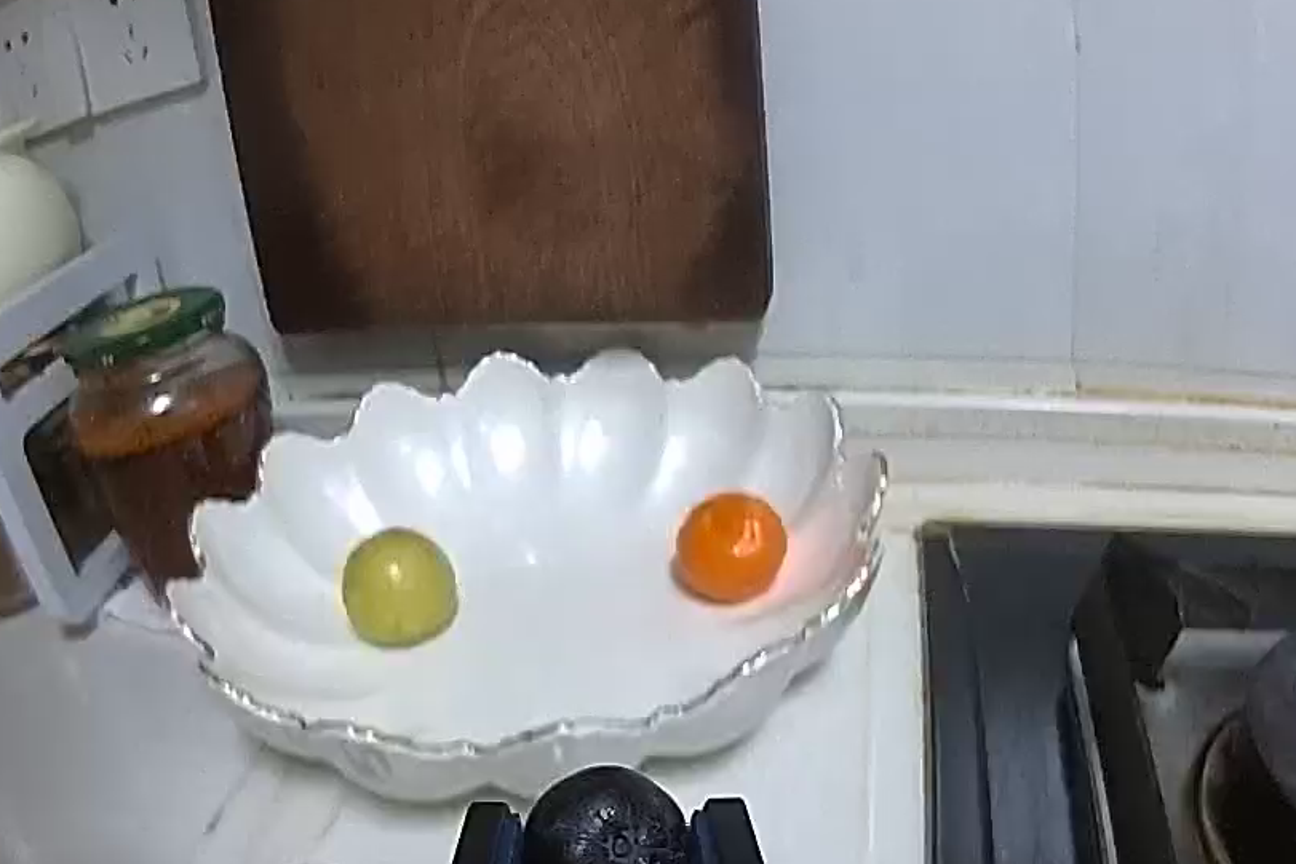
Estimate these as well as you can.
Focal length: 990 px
which way does the yellow-green fruit @ (398, 588) move in the image to get to the dark blue-black fruit @ (604, 852), up or down?
Answer:
down
Based on the photo, is the yellow-green fruit @ (398, 588) narrow enough to grip with fingers that open to 9 cm?
Answer:
yes
Within the camera frame, is the orange fruit @ (729, 548) situated up or down from the dark blue-black fruit @ (604, 852)?
Answer:
up
